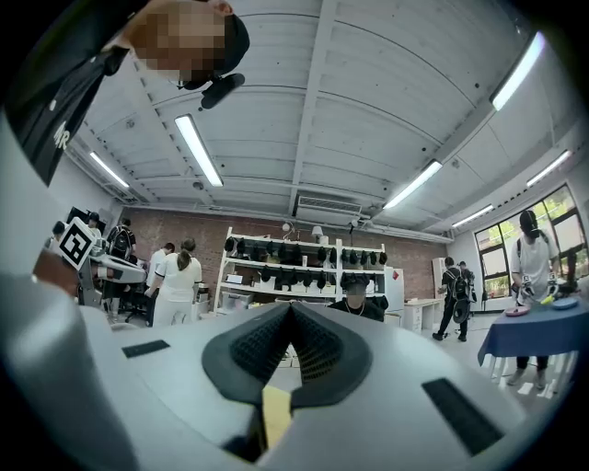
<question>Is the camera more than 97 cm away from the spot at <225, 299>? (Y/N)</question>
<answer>Y</answer>
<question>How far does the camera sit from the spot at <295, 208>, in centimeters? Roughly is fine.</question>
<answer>Looks like 326 cm.</answer>
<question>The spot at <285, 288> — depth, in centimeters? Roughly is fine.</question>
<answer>Estimated at 230 cm.</answer>
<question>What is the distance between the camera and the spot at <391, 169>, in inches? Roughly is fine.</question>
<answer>77 in or so.</answer>
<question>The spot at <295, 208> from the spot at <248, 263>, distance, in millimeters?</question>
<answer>It's about 1684 mm.</answer>
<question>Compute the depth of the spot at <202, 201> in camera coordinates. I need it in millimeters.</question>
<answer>About 3335 mm.</answer>
